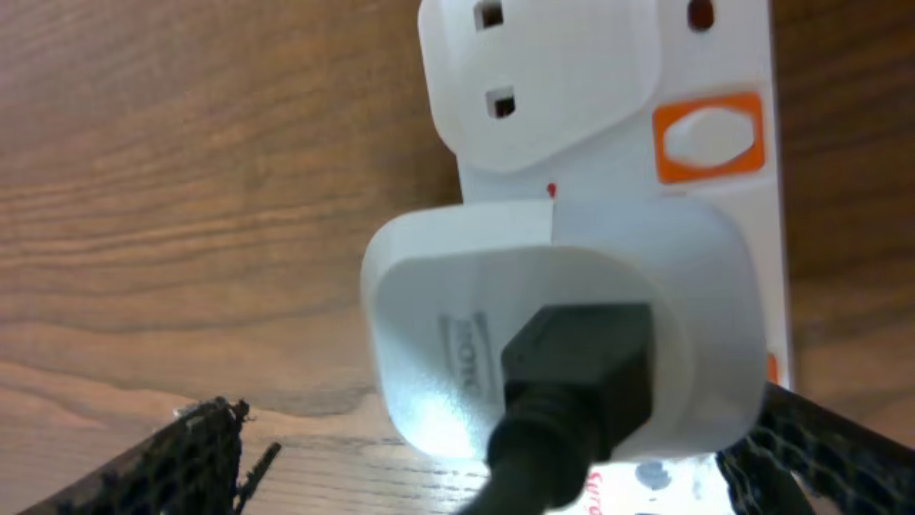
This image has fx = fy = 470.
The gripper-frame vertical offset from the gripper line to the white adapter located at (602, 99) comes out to 6.1cm up.
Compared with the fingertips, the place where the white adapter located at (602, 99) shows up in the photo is higher.
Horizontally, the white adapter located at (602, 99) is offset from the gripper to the right.
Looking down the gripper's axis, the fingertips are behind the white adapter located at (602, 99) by 2.4cm.
